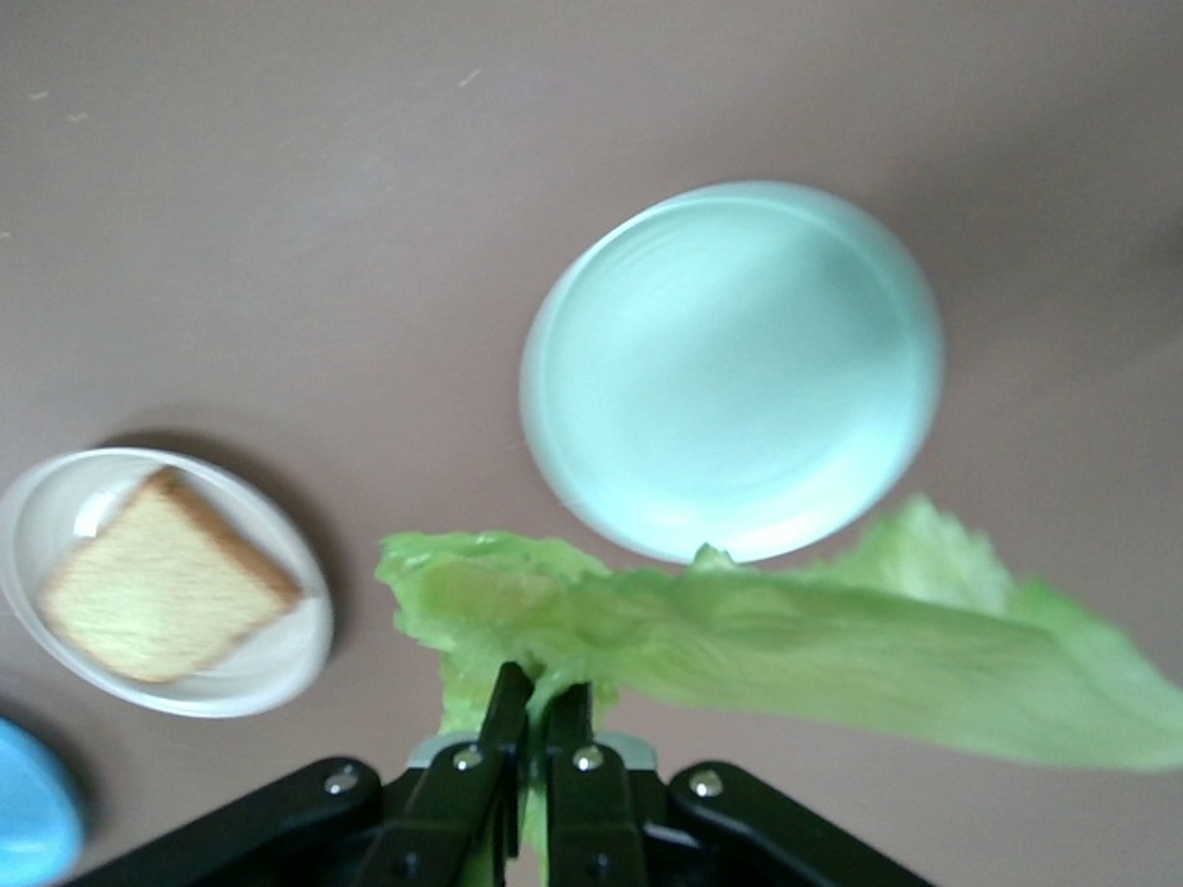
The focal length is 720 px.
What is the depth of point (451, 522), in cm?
43.0
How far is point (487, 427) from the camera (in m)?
0.402
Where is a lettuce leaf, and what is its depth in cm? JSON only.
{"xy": [910, 636], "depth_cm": 13.6}
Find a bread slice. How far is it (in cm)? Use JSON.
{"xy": [167, 590], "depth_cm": 43.4}
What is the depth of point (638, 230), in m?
0.333
